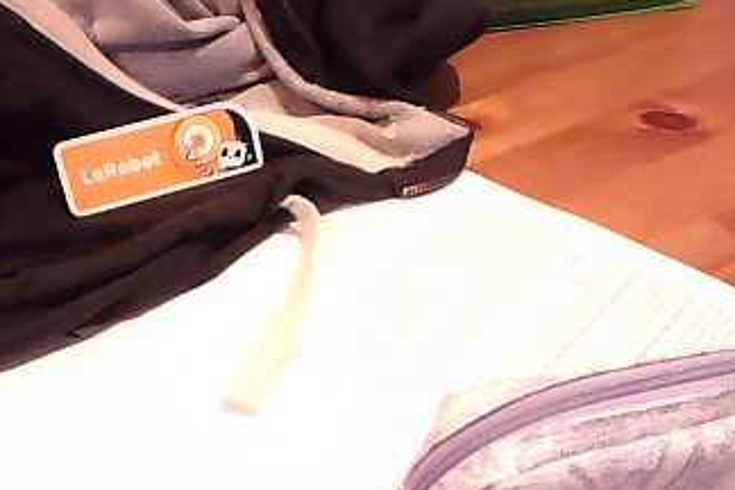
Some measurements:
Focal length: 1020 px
Tell me how wide the orange badge at (159, 162) is. 3.7 cm
What distance separates the orange badge at (159, 162) from the camera? 49.6 cm
How long would the orange badge at (159, 162) be if I held it up to a ruler? 10.1 cm
